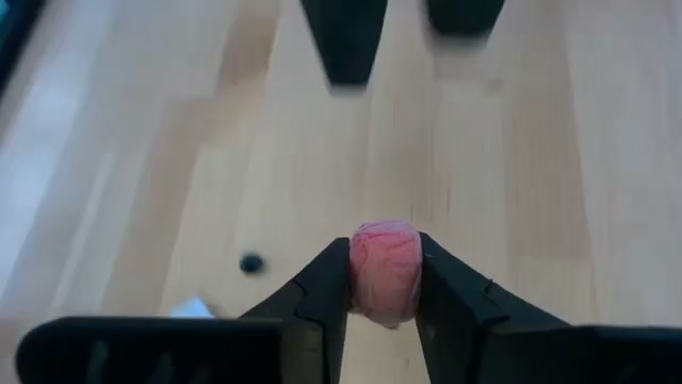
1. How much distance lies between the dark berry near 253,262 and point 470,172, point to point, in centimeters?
I get 15.4 cm.
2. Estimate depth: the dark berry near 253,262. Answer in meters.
The depth is 0.228 m.
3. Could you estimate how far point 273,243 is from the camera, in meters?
I'd estimate 0.230 m.
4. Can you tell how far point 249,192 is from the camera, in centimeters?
It's 24.5 cm away.
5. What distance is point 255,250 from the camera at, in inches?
It's roughly 9.1 in from the lens.
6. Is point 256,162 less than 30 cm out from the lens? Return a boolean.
true
